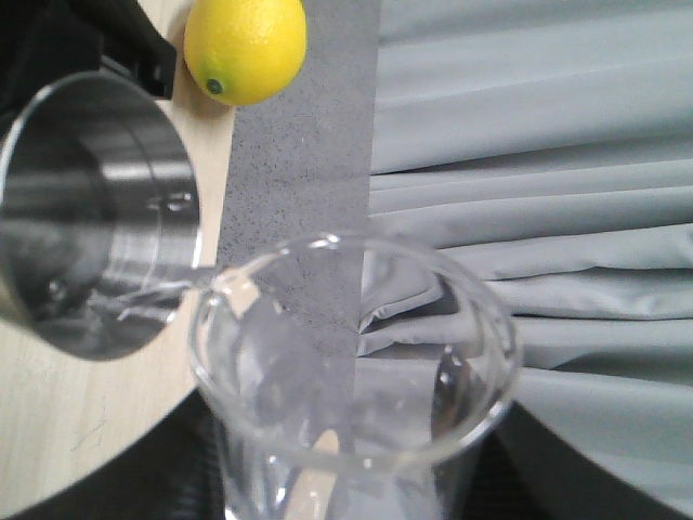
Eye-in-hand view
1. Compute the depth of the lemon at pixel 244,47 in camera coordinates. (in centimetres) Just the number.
26.6
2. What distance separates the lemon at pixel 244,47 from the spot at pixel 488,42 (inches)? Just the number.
20.6
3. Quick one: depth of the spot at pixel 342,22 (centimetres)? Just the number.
60.1
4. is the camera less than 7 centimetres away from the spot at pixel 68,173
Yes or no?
no
